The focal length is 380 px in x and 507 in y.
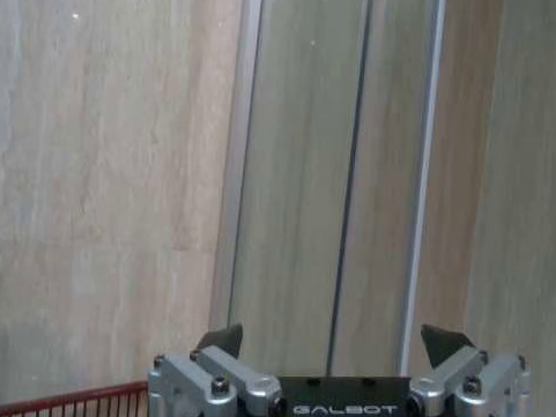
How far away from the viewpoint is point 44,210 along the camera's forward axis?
690 millimetres

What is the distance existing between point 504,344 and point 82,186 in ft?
3.56

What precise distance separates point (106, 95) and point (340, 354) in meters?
0.54

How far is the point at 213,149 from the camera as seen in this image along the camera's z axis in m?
0.81

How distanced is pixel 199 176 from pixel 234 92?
153 millimetres

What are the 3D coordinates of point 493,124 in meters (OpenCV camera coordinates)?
(0.710, -0.210, 1.174)

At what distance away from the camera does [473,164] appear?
117.2cm

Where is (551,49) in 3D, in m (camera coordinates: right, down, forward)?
(0.800, -0.350, 1.020)

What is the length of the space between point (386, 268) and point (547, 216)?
0.85 meters

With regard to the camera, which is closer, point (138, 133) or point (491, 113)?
point (138, 133)

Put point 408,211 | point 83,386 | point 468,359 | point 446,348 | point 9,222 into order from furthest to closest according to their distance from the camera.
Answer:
point 83,386 → point 9,222 → point 408,211 → point 446,348 → point 468,359

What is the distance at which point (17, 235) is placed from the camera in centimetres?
67.8

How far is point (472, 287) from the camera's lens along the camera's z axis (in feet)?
3.97

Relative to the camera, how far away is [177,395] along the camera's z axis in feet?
0.50

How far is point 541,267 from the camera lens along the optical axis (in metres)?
1.01

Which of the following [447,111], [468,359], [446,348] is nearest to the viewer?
[468,359]

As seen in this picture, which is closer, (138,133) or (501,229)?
(138,133)

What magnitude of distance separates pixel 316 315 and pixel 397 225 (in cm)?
16.2

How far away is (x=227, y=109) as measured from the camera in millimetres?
817

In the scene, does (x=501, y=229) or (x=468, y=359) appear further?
(x=501, y=229)

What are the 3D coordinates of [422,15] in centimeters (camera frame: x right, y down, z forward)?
(17.1, -17.1, 42.8)

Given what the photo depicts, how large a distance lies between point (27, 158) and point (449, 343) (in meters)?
0.72

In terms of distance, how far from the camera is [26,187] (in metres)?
0.68
